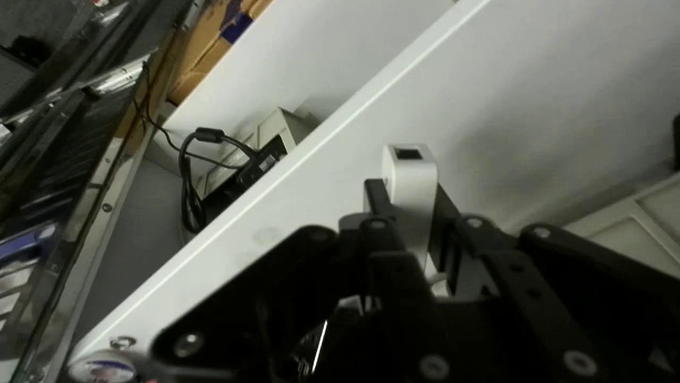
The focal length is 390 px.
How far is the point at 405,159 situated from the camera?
152 millimetres

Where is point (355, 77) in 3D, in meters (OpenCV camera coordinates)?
(0.020, -0.163, 0.553)

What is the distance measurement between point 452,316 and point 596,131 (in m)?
0.213

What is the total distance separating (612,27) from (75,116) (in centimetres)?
77.8

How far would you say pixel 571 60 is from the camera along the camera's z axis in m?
0.207

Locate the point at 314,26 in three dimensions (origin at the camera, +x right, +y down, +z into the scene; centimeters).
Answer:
(-3.5, -21.7, 50.7)

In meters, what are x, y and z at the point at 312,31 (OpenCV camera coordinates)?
(-0.038, -0.212, 0.510)

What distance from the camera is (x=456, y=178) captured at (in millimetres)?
247

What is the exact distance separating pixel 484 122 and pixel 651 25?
0.093 m

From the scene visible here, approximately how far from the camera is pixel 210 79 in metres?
0.531

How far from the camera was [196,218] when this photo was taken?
515mm

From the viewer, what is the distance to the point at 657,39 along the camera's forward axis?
0.207 m

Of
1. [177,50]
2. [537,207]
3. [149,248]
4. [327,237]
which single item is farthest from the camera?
[177,50]

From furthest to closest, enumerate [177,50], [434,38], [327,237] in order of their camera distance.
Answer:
[177,50], [434,38], [327,237]

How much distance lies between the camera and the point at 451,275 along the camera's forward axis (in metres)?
0.133

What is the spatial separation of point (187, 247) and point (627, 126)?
11.45 inches

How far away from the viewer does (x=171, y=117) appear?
55.5cm

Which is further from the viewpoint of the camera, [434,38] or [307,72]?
[307,72]

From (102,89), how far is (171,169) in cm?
29.6

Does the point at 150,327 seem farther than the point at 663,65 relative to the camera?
Yes

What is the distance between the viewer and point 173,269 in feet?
0.855

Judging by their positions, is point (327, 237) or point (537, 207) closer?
point (327, 237)

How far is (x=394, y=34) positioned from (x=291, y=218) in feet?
1.232
